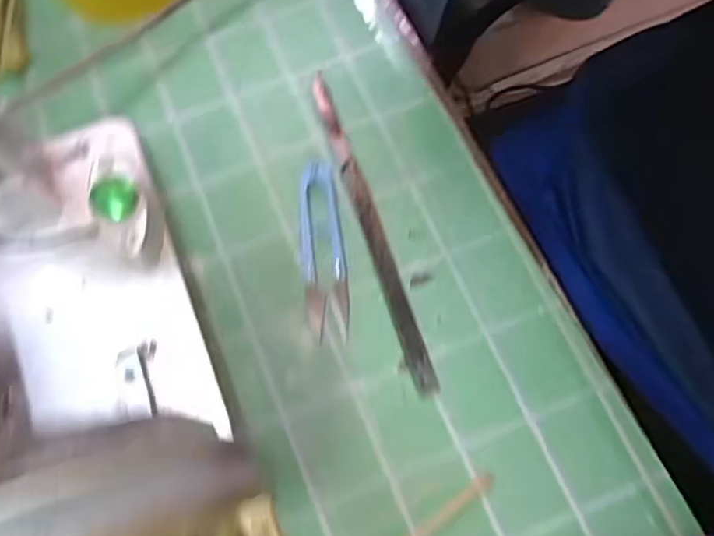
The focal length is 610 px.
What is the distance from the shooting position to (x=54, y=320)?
316 mm

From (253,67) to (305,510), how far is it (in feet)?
0.87

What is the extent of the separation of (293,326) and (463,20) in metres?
0.28

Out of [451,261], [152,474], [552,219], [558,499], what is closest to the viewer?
[152,474]

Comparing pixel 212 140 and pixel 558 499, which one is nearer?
pixel 558 499

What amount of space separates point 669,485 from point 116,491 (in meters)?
0.29

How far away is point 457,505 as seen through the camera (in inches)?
11.96

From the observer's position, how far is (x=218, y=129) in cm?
37.1

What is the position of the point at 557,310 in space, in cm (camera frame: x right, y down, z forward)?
(10.9, 2.3, 33.8)

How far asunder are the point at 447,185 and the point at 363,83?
0.279ft

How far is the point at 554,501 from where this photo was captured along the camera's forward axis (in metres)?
0.31

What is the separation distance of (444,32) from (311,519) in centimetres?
35.5

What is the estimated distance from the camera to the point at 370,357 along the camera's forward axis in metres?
0.33

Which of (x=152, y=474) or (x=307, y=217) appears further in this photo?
(x=307, y=217)

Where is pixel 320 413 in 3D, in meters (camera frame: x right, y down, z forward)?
(-0.019, 0.076, 0.319)

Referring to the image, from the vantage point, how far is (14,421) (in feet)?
0.96

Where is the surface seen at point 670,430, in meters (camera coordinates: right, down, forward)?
(0.198, 0.103, 0.401)

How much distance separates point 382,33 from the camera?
0.39 meters

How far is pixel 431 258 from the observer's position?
1.133ft

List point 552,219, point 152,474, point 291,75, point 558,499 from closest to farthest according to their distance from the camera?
point 152,474 < point 558,499 < point 291,75 < point 552,219

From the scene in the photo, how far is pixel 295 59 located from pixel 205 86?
0.06 metres

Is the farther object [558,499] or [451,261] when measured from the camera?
[451,261]

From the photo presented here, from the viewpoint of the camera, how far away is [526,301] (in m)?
0.34
